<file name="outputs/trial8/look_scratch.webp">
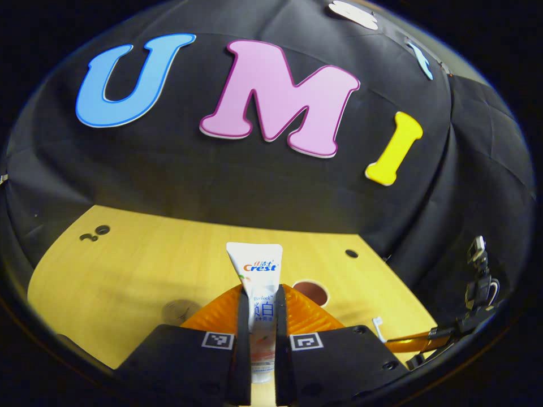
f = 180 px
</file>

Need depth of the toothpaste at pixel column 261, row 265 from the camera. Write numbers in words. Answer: Five inches.
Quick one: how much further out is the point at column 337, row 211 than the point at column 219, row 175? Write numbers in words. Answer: Five inches.
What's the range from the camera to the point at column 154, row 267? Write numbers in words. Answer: Thirteen inches.
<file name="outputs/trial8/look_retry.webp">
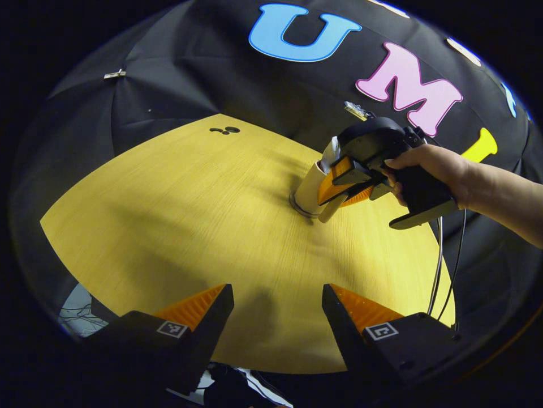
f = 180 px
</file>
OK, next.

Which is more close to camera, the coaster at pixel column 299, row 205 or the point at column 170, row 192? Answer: The point at column 170, row 192.
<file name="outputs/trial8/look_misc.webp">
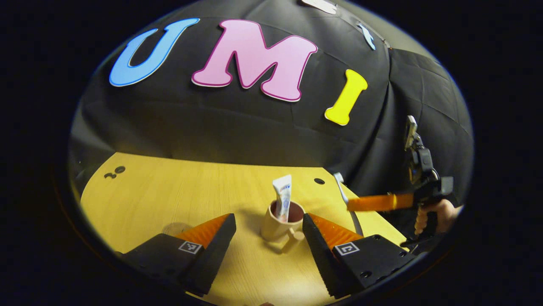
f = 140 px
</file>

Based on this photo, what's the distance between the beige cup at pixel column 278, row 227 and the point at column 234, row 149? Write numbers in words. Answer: Fourteen inches.
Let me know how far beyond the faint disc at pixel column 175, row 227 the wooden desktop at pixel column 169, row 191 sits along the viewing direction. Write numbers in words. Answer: Four inches.
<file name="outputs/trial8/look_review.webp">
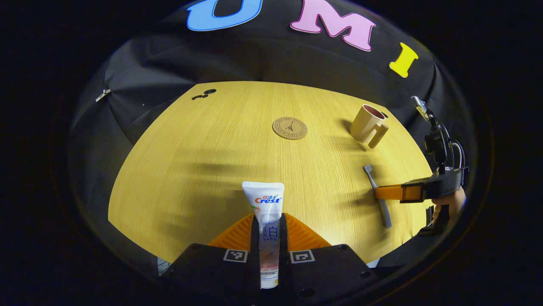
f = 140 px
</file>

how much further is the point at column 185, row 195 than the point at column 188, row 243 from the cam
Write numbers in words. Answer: Two inches.
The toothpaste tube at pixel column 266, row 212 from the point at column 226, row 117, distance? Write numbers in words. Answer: Thirteen inches.
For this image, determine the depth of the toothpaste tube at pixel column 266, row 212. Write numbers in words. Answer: Five inches.
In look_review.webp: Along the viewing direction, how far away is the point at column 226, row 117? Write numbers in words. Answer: Fourteen inches.
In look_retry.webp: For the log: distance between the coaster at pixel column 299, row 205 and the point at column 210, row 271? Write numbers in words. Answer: Nine inches.
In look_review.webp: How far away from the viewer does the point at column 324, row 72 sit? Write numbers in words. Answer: Eighteen inches.
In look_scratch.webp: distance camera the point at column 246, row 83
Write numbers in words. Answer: Thirteen inches.
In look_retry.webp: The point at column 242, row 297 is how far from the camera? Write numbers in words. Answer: Eight inches.
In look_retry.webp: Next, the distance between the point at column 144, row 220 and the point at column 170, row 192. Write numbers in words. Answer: Three inches.
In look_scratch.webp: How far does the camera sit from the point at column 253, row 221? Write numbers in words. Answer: Twenty-two inches.
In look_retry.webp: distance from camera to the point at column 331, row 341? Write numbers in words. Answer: Seven inches.
